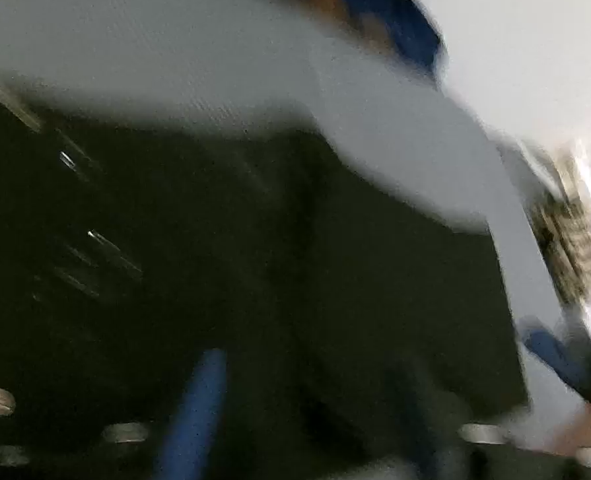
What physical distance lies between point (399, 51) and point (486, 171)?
24.7 centimetres

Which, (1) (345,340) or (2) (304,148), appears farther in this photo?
(2) (304,148)

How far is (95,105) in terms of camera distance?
21.7 cm

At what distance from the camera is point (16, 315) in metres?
0.14

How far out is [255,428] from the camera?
0.18m

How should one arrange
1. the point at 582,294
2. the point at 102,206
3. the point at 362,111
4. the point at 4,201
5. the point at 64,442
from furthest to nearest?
1. the point at 582,294
2. the point at 362,111
3. the point at 102,206
4. the point at 4,201
5. the point at 64,442

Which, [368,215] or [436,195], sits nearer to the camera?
[368,215]

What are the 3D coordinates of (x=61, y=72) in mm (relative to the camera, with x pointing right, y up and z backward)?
(-148, 107, -212)

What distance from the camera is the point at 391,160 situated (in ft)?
1.36

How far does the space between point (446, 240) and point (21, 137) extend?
31.8 centimetres

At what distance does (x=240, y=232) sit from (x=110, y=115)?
4.18 inches

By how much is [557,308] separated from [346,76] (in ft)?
1.69

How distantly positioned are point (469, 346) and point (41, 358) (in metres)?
0.29

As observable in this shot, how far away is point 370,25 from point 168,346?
516 mm

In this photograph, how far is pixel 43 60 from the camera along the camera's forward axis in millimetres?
207

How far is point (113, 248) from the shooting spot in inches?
7.14

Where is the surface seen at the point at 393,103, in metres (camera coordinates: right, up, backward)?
(0.127, 0.177, -0.499)

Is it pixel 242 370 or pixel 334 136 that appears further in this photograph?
pixel 334 136

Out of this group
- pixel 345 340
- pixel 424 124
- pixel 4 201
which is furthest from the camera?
pixel 424 124

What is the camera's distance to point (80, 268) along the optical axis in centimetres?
16.7

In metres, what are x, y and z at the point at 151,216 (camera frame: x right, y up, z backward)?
(-0.073, 0.012, -0.199)

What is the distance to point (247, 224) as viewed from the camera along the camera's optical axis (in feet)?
0.76

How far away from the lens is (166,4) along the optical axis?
0.31 meters
